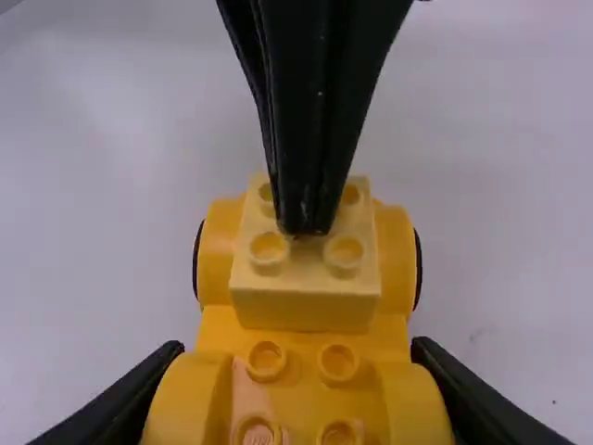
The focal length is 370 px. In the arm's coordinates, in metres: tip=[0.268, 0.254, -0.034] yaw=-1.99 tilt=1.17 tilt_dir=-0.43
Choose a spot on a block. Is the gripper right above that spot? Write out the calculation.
Block: at (316, 283)
Where the gripper would land: (300, 360)
Gap right in the picture: about 0.003 m
Gap up in the picture: about 0.005 m
Picture right, in the arm's axes = (cos(yaw), sin(yaw)) = (cos(-1.99), sin(-1.99)) = (-0.407, -0.913)
Picture up, in the arm's axes = (-sin(yaw), cos(yaw)) = (0.913, -0.407)
Move = gap right * picture right + gap up * picture up = 0.003 * (-0.407, -0.913) + 0.005 * (0.913, -0.407) = (0.003, -0.005) m
Target = tip + move = (0.268, 0.254) + (0.003, -0.005) = (0.271, 0.249) m
Distance to move = sqrt(0.003^2 + (-0.005)^2) = 0.006 m
Lined up (within 0.02 m)? 0.006 < 0.02, so yes
